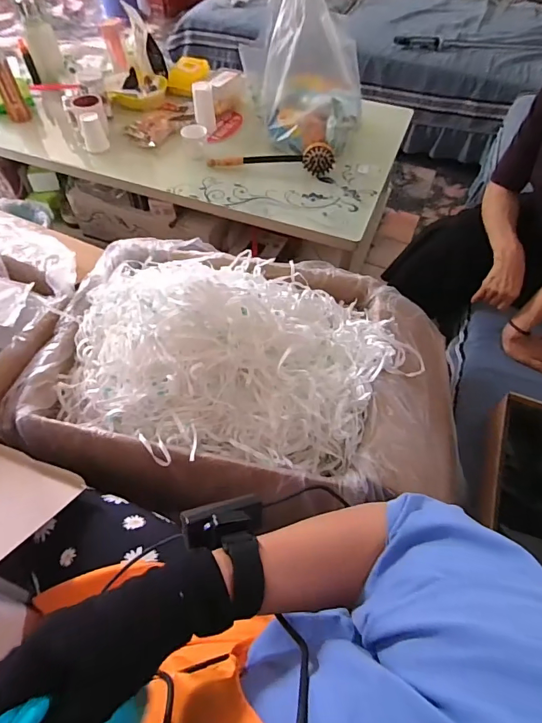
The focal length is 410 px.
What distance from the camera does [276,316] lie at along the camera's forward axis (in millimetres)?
651

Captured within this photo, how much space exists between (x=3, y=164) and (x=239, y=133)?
0.789 metres

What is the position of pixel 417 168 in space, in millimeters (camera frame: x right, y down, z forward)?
(661, -874, 1860)

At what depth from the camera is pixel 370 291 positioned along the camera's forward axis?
2.617 feet

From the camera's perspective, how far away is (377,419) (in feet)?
2.110

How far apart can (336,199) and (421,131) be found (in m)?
0.967

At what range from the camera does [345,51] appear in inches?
42.77

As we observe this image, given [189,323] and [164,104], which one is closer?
[189,323]

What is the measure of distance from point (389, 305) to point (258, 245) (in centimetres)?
67.7

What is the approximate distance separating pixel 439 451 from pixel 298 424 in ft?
0.818

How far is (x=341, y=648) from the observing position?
0.898 ft

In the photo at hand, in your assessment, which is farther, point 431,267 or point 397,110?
point 397,110

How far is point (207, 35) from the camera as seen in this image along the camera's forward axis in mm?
1914

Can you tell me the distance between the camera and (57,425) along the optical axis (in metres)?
0.642

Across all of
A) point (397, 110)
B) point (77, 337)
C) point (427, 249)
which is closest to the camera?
point (77, 337)

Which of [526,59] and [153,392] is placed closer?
[153,392]

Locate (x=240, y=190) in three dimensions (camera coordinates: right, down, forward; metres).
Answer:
(-0.087, -0.488, 1.178)

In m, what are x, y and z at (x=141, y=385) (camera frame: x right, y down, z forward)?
(-0.204, 0.038, 0.647)

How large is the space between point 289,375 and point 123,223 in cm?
102.2

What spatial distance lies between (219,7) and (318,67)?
1.118 meters

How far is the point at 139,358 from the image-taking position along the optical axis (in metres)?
0.650

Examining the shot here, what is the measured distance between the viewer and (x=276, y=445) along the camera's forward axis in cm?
63.9

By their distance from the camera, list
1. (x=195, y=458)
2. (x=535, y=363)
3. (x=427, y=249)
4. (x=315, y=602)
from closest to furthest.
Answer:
(x=315, y=602)
(x=195, y=458)
(x=535, y=363)
(x=427, y=249)
